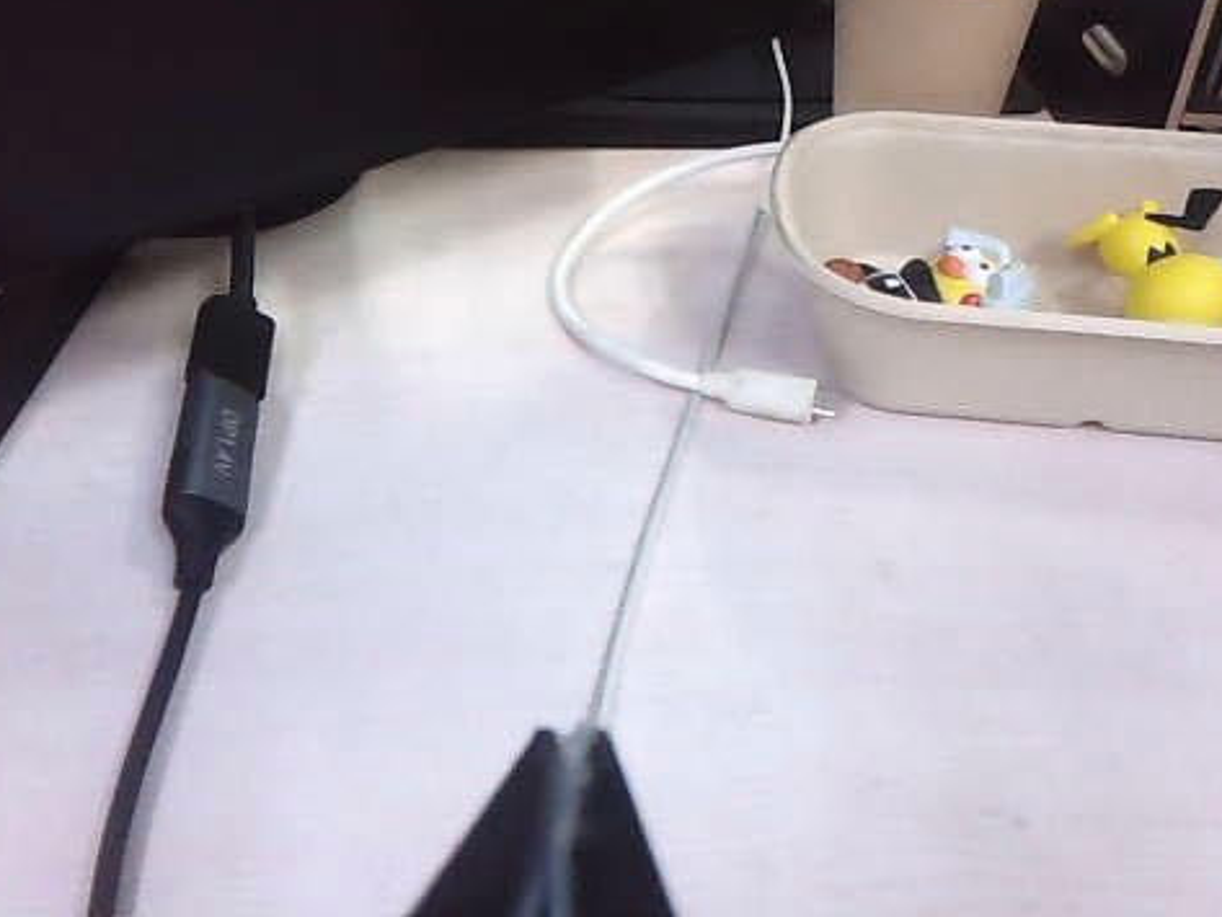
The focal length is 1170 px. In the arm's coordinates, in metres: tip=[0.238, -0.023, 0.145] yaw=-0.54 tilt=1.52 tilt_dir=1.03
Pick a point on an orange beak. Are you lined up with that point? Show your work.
Orange beak: pixel (957, 264)
Where the gripper would land if lowered straight down: below the picture
Offset right in the picture ≈ 0.089 m
Offset up in the picture ≈ 0.237 m
Picture right, in the arm's axes = (cos(yaw), sin(yaw)) = (cos(-0.54), sin(-0.54)) = (0.858, -0.514)
Picture up, in the arm's axes = (-sin(yaw), cos(yaw)) = (0.514, 0.858)
Move = offset right * picture right + offset up * picture up = 0.089 * (0.858, -0.514) + 0.237 * (0.514, 0.858) = (0.198, 0.158) m
Target = tip + move = (0.238, -0.023) + (0.198, 0.158) = (0.436, 0.135) m
Distance to move = sqrt(0.198^2 + 0.158^2) = 0.253 m
Lined up (within 0.02 m)? 0.253 >= 0.02, so no
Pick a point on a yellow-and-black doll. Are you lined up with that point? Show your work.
Yellow-and-black doll: pixel (1187, 280)
Where the gripper would land if lowered straight down: below the picture
Offset right in the picture ≈ 0.155 m
Offset up in the picture ≈ 0.237 m
Picture right, in the arm's axes = (cos(yaw), sin(yaw)) = (cos(-0.54), sin(-0.54)) = (0.858, -0.514)
Picture up, in the arm's axes = (-sin(yaw), cos(yaw)) = (0.514, 0.858)
Move = offset right * picture right + offset up * picture up = 0.155 * (0.858, -0.514) + 0.237 * (0.514, 0.858) = (0.255, 0.124) m
Target = tip + move = (0.238, -0.023) + (0.255, 0.124) = (0.493, 0.101) m
Distance to move = sqrt(0.255^2 + 0.124^2) = 0.284 m
Lined up (within 0.02 m)? 0.284 >= 0.02, so no
